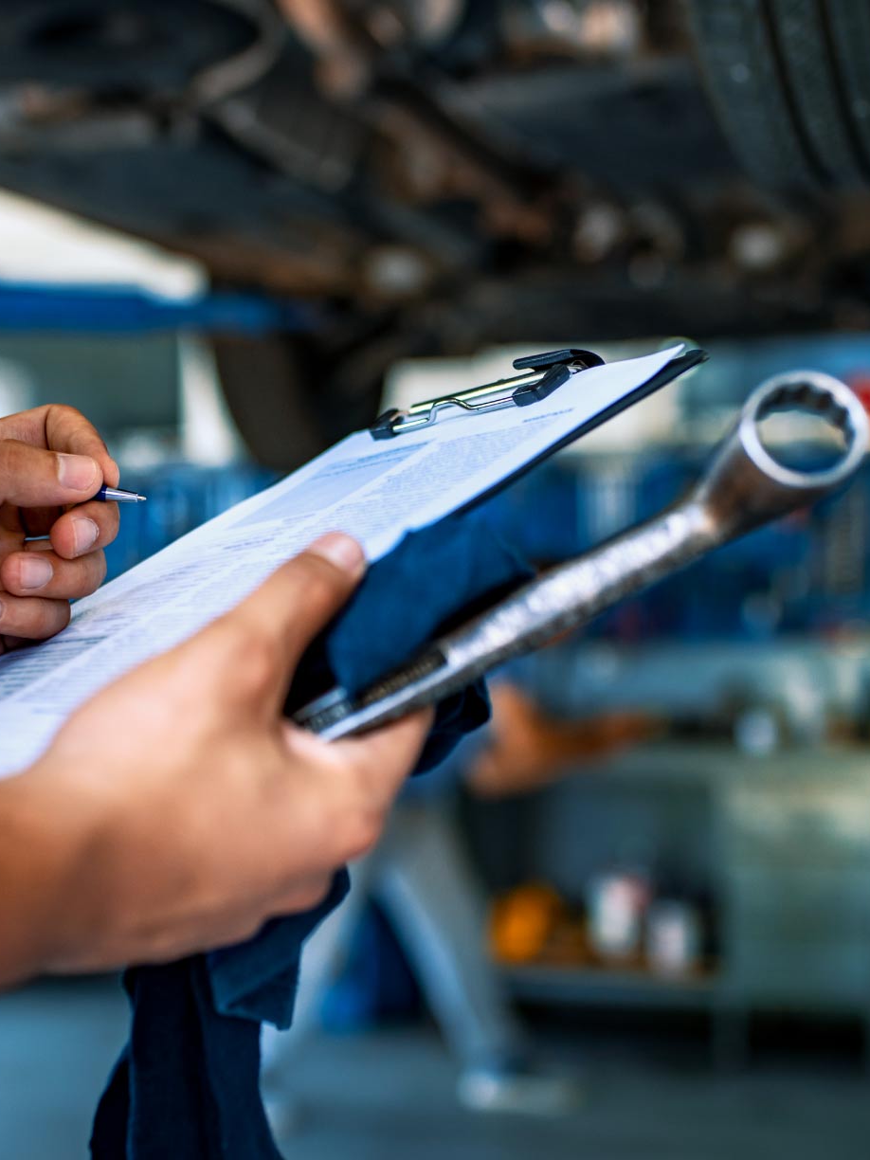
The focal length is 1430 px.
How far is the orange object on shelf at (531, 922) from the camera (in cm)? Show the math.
Edges: (528, 882), (527, 963)
Actual size ≈ 30.2 cm
Size in the image = sqrt((528 - 527)^2 + (963 - 882)^2) = 81 px
Depth = focal length * actual size / size in the image = 1430 * 30.2 / 81 = 533.2 cm
